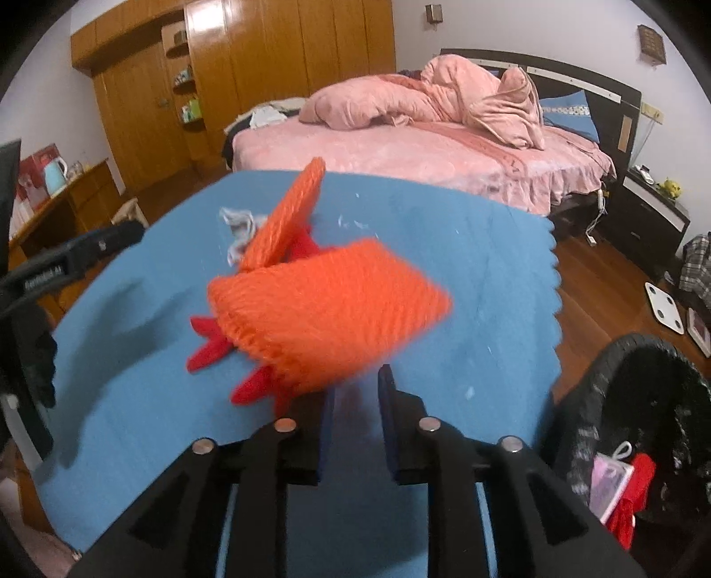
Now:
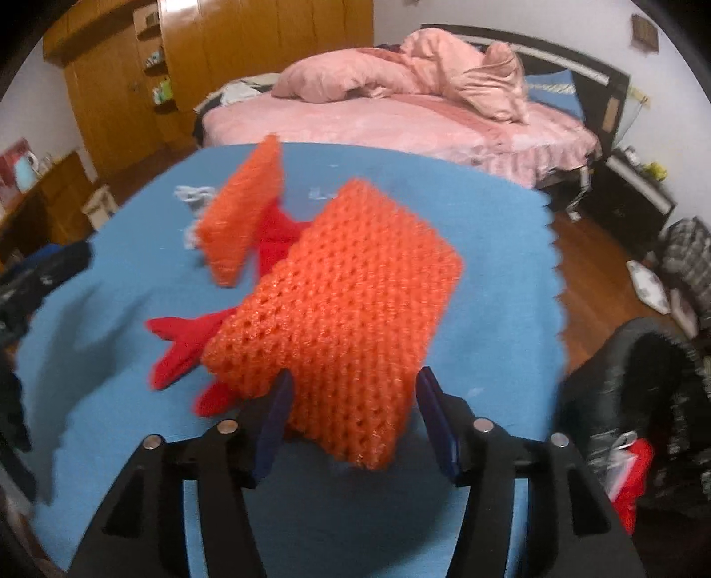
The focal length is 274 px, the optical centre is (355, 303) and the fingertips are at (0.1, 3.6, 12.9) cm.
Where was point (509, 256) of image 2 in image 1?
[509, 279]
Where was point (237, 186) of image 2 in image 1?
[284, 212]
